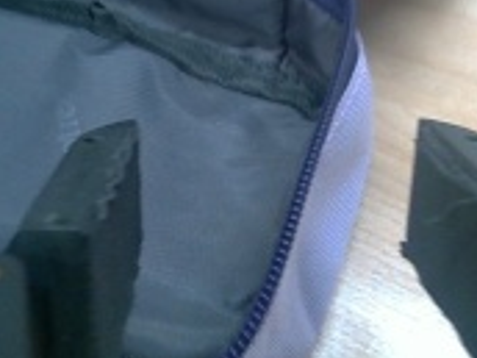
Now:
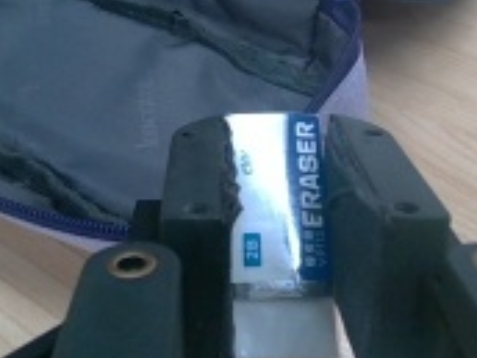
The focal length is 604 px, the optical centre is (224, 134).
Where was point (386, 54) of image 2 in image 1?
[375, 30]
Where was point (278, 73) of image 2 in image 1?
[244, 76]
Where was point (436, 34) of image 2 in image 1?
out of view
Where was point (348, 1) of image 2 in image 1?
out of view
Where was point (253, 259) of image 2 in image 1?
out of view
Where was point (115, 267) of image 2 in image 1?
on the gripper
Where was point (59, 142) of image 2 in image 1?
out of view
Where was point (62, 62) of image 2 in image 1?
out of view
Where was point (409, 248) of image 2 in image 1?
on the gripper
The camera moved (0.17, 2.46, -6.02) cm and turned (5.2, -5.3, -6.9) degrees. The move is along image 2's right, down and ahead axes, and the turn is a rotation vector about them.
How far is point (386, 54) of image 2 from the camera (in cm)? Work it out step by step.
In image 1: (375, 30)
Lens distortion: small
With the camera's turn undone = (375, 30) rotated by (-5.2, 5.3, 6.9) degrees = (442, 106)
Parallax in x = 442 - 386 = 56 px
Pixels from centre = 442 - 224 = 218 px
Depth = (focal length * move right - pixels from centre * move ahead) / parallax = (604 * 0.17 - 218 * (-6.02)) / 56 = (102.68 - (-1312.36)) / 56 = 1415.04 / 56 = 25.3 cm
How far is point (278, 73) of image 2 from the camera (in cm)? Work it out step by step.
In image 1: (244, 76)
Lens distortion: small
With the camera's turn undone = (244, 76) rotated by (-5.2, 5.3, 6.9) degrees = (304, 137)
Parallax in y = 137 - 73 = 64 px
Pixels from centre = 137 - 134 = 3 px
Depth = (focal length * move down - pixels from centre * move ahead) / parallax = (604 * 2.46 - 3 * (-6.02)) / 64 = (1485.84 - (-18.06)) / 64 = 1503.9 / 64 = 23.5 cm
